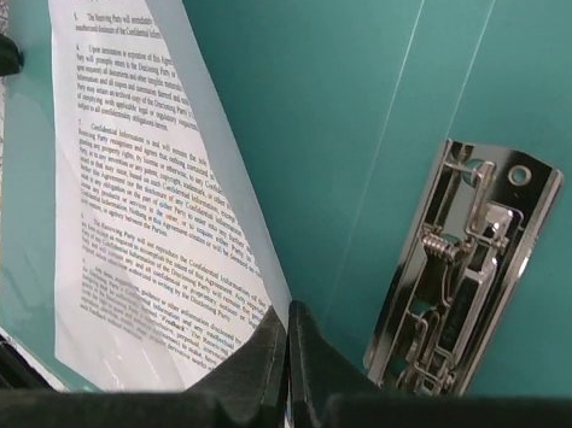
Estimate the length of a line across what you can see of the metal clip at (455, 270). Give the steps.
Actual size ≈ 3.5 cm
Edges: (404, 247), (510, 295)
Size in the image = √((510 - 404)² + (295 - 247)²) = 116 px
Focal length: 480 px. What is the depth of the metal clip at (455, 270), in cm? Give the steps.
Distance = focal length · actual size / size in the image = 480 · 3.5 / 116 = 14.5 cm
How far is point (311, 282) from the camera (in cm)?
17.9
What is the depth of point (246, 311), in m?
0.189
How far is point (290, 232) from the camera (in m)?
0.181
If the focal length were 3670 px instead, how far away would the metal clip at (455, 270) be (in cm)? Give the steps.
Distance = focal length · actual size / size in the image = 3670 · 3.5 / 116 = 110.7 cm
